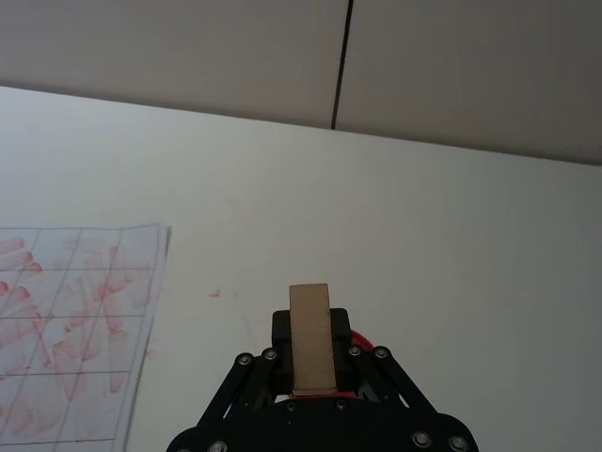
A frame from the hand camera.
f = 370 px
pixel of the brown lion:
Not found.
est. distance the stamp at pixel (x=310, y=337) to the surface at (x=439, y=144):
30.8 centimeters.
